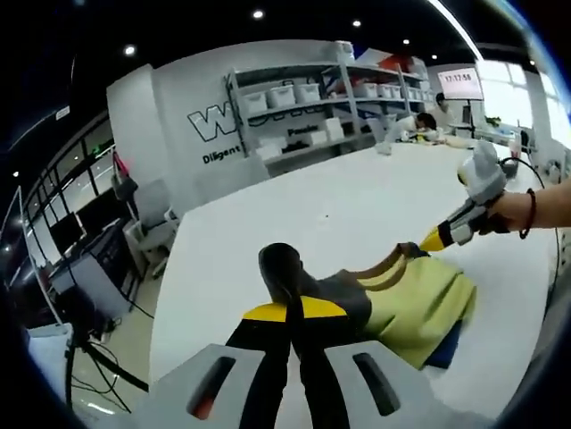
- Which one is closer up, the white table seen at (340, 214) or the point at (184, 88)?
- the white table seen at (340, 214)
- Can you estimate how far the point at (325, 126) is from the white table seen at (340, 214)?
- ~2.22 m
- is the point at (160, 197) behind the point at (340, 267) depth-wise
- yes
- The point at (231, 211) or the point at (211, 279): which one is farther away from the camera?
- the point at (231, 211)
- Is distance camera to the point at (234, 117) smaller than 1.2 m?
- no
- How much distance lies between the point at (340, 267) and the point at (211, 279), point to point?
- ~0.28 m
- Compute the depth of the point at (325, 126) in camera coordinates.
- ~2.34 m
